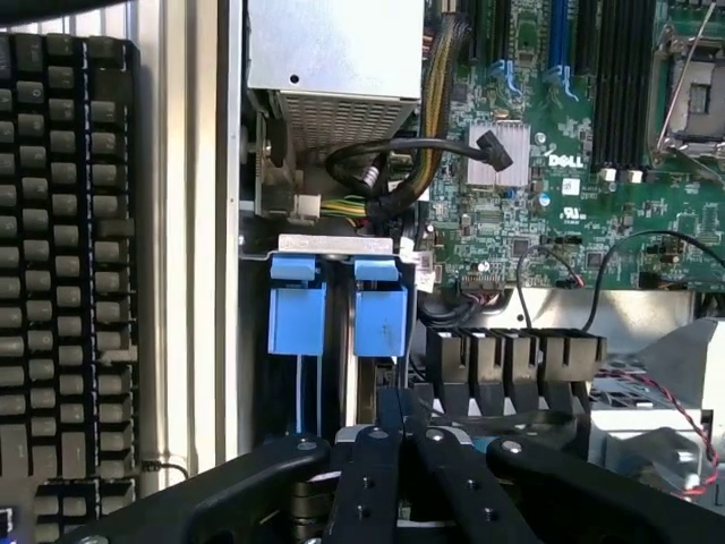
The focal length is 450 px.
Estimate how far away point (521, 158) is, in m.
0.307
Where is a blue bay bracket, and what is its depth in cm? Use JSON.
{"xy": [381, 305], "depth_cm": 17.6}
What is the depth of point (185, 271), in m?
0.316
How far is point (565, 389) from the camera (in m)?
0.256
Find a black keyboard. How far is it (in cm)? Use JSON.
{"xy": [69, 430], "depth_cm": 29.2}
